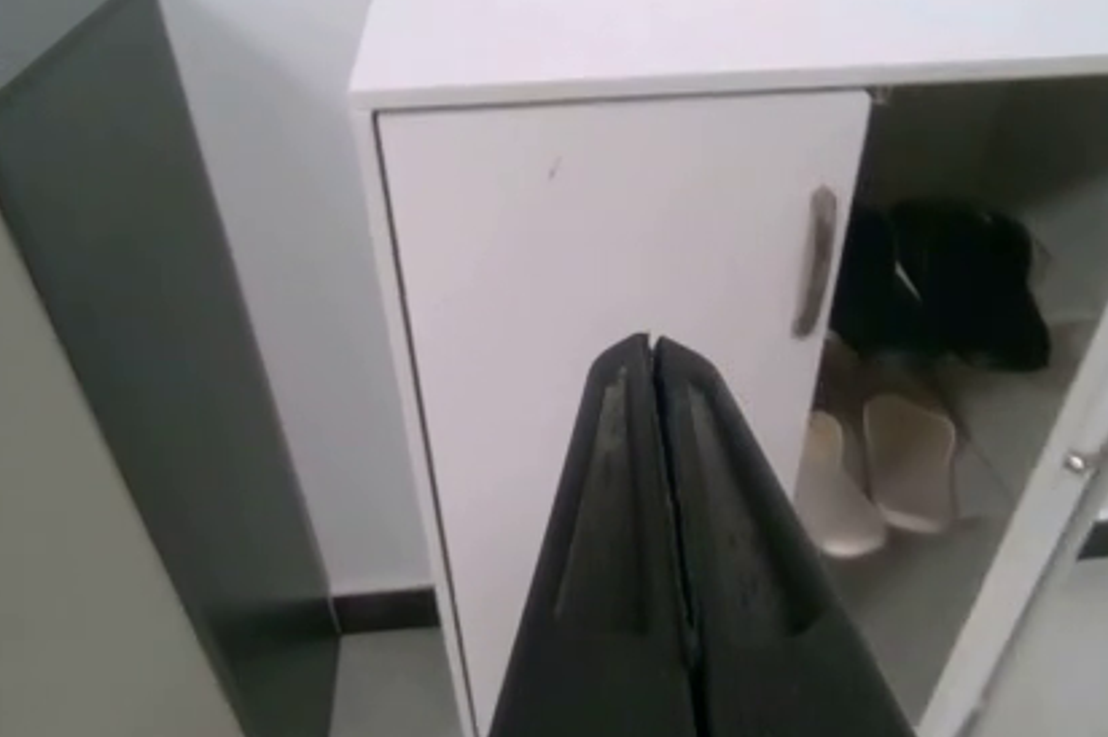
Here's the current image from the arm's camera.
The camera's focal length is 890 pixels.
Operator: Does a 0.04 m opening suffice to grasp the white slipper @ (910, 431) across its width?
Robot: No
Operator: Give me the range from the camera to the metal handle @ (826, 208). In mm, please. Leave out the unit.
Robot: 432
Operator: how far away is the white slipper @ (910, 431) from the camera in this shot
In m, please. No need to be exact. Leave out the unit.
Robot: 0.76
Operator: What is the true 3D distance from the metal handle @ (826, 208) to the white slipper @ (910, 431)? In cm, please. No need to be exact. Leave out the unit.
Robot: 39
